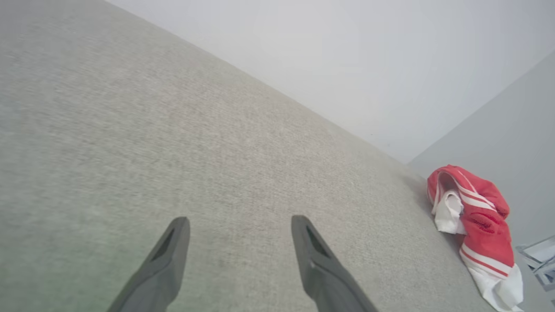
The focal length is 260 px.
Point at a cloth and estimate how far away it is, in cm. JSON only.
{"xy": [466, 199], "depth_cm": 31.5}
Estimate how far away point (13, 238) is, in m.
0.120
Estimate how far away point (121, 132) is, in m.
0.183
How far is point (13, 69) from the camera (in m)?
0.177
